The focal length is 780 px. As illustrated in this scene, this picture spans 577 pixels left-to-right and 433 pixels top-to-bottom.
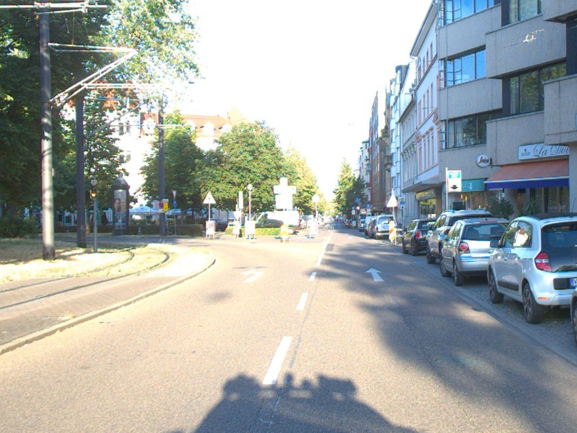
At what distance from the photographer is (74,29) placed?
2850 cm

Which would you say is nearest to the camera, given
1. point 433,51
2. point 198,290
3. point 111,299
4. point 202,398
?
point 202,398

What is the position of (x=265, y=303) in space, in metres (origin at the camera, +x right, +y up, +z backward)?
(-0.43, -1.56, -14.86)

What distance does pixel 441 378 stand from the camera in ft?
25.4

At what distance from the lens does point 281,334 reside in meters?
10.7

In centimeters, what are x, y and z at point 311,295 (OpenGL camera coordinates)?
(47, -156, -1624)

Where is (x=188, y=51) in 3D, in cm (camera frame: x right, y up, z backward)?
(-627, 995, -5035)

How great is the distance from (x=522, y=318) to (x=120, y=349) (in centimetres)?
618

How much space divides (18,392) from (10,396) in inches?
5.3

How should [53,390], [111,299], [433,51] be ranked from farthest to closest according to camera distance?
[433,51]
[111,299]
[53,390]

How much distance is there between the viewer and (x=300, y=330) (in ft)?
36.2

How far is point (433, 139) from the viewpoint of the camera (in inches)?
2284

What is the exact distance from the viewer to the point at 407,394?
7050 mm

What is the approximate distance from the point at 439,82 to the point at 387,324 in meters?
45.3

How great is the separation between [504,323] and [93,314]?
6.66 m

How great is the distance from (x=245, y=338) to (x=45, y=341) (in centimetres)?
262

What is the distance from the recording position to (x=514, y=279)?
12.6 metres

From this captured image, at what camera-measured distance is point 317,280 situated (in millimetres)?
20224

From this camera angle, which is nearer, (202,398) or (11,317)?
(202,398)

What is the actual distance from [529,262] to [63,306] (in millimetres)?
8203

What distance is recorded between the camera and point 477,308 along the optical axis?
540 inches

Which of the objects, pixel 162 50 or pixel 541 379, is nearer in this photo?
pixel 541 379

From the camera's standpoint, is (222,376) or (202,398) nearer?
(202,398)
